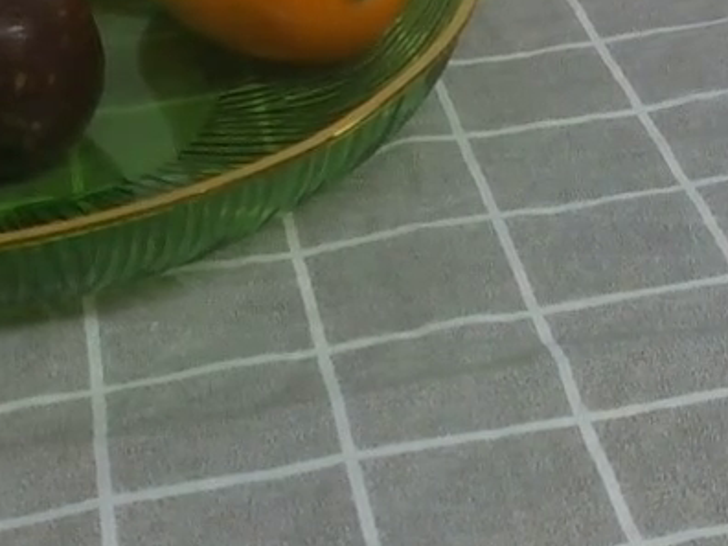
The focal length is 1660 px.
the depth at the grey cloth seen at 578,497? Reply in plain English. Somewhere near 31.7 centimetres.
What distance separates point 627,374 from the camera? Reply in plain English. Point 627,374 sits about 34.6 centimetres away.
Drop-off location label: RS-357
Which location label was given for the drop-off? RS-357
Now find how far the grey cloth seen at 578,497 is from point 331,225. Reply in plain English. Around 11.4 centimetres.
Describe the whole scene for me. A ribbed green glass dish with a gold-coloured rim sits at the upper left, partly out of view. It holds a dark, round item and an orange one. Underneath is a grey cloth patterned with pale crossing lines.
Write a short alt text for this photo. A green glass dish with a gold rim holds fruit-like items on a grey cloth with white grid lines.
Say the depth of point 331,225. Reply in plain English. The depth is 40.5 centimetres.
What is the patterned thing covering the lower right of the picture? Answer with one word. Cloth
